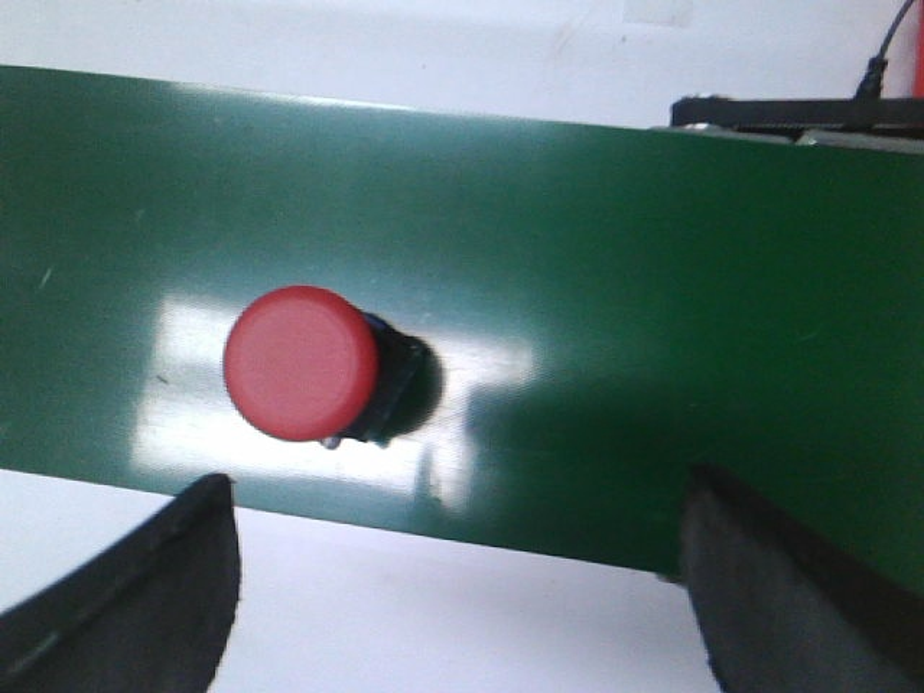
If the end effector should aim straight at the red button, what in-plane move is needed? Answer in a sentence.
The gripper is lined up with the red button once it moves 3.6 centimeters left and 1.5 centimeters up.

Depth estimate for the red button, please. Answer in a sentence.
In this image, the depth of the red button is roughly 14.6 centimeters.

